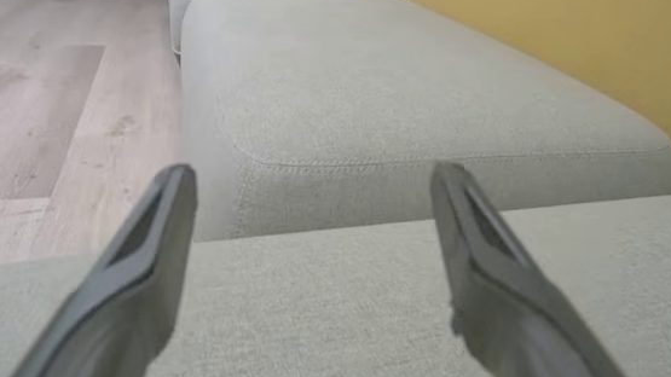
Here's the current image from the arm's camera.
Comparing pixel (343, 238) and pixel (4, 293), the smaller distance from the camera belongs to pixel (4, 293).
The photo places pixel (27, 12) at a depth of 2.564 metres.
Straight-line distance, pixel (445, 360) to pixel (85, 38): 2.310 metres.
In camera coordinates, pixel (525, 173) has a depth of 0.629 metres.
